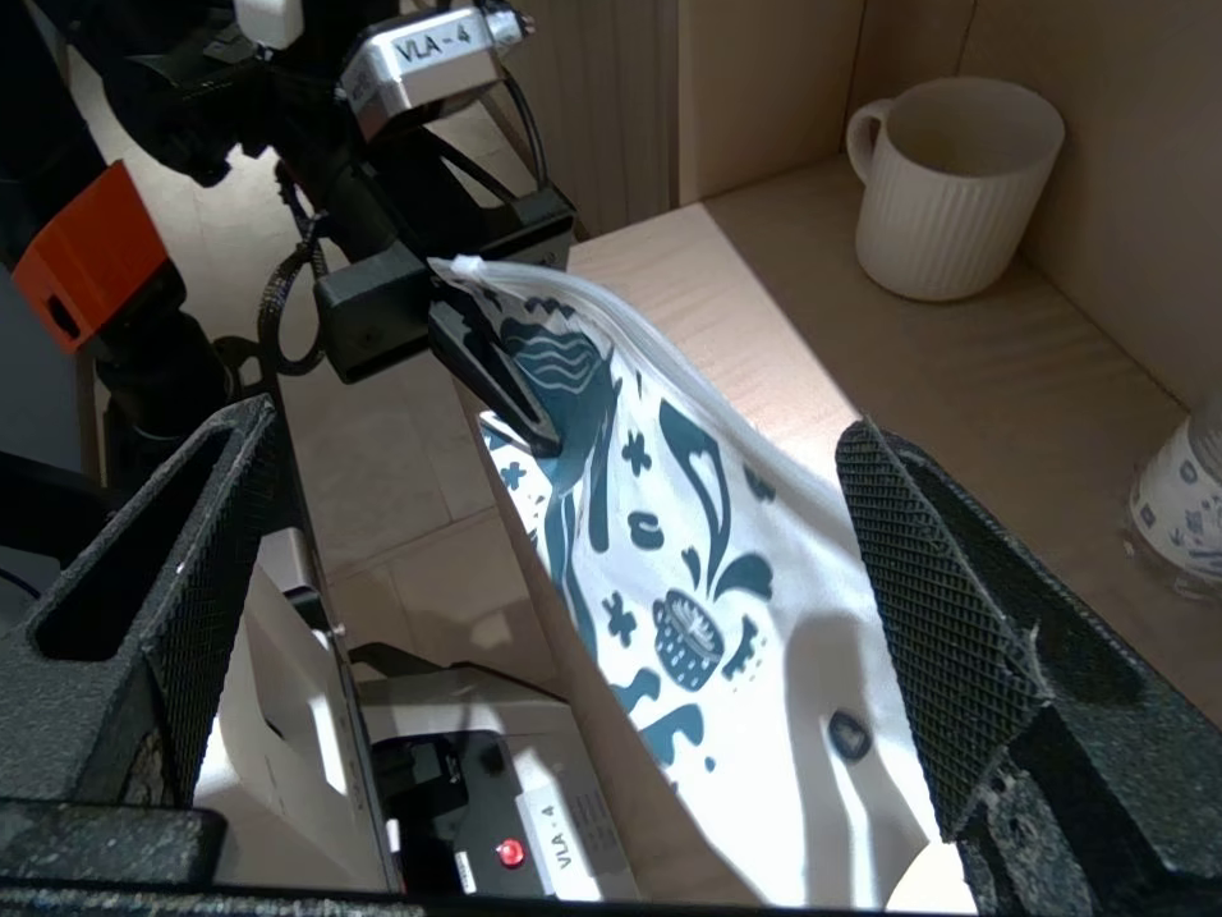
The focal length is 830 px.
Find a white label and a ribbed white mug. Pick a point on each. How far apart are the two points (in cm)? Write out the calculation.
White label: at (1220, 535), depth ≈ 34.0 cm
Ribbed white mug: at (1004, 141), depth ≈ 47.5 cm
Offset across the image ≈ 21.3 cm
Depth offset = 47.5 - 34.0 = 13.5 cm
Distance = √(offset across the image² + depth offset²) = √(21.3² + 13.5²) = 25.2 cm
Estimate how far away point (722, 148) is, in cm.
56.2
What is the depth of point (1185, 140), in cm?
39.9
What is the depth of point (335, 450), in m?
1.40
